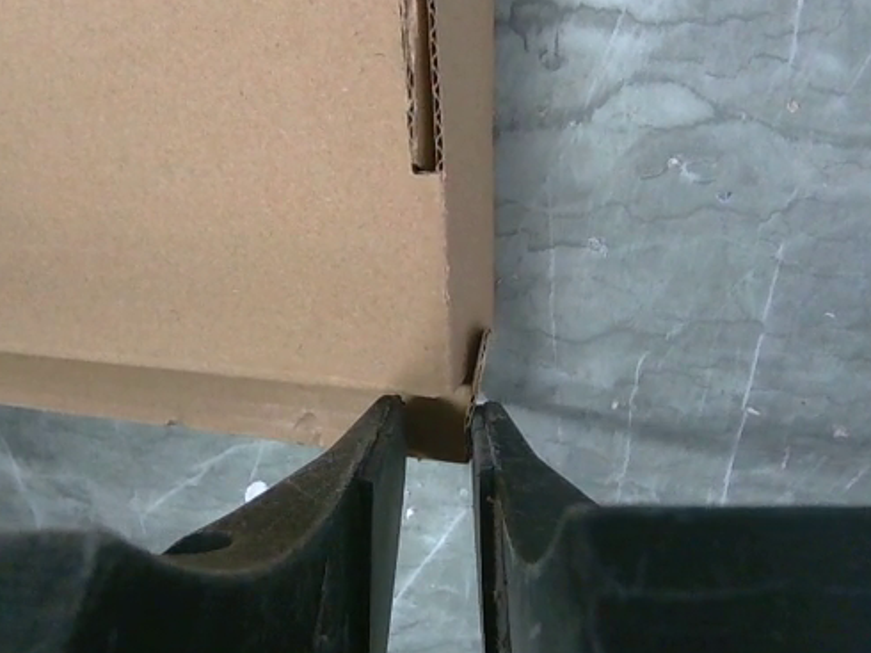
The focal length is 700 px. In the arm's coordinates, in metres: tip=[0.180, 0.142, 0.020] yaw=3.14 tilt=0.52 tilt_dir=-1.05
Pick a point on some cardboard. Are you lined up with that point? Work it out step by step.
Cardboard: pixel (191, 137)
Spot straight below the gripper: (452, 408)
Gap right in the picture ~ -0.051 m
Gap up in the picture ~ 0.054 m
Picture right, in the arm's axes = (cos(yaw), sin(yaw)) = (cos(3.14), sin(3.14)) = (-1.000, 0.002)
Picture up, in the arm's axes = (-sin(yaw), cos(yaw)) = (-0.002, -1.000)
Move = gap right * picture right + gap up * picture up = -0.051 * (-1.000, 0.002) + 0.054 * (-0.002, -1.000) = (0.051, -0.054) m
Target = tip + move = (0.180, 0.142) + (0.051, -0.054) = (0.231, 0.088) m
Length of the move = sqrt(0.051**2 + (-0.054)**2) = 0.074 m
Lined up (within 0.02 m)? 0.074 >= 0.02, so no
